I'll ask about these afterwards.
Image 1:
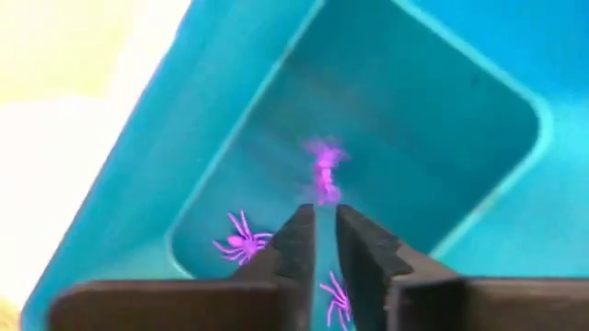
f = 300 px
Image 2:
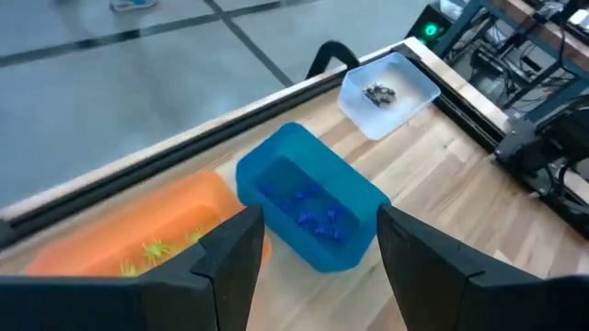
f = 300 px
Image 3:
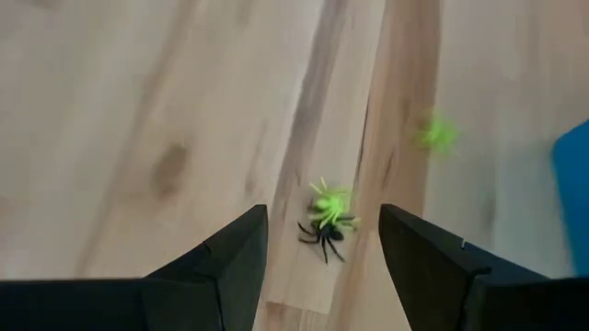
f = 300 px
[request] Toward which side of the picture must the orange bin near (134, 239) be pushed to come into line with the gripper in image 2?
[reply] Right.
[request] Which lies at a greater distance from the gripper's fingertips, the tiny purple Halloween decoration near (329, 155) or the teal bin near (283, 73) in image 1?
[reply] The teal bin.
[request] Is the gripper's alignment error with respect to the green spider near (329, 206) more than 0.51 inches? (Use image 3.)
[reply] Yes.
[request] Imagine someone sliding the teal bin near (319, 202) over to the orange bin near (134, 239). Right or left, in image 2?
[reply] Left.
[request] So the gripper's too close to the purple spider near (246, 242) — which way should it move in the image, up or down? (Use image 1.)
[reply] Up.
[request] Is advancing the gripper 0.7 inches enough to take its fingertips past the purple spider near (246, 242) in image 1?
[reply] No.
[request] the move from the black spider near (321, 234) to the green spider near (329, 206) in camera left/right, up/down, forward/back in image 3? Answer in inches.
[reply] 0.2 inches right / 0.6 inches up / 0.2 inches forward.
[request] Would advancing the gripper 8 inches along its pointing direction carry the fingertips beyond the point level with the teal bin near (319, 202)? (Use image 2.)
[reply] No.
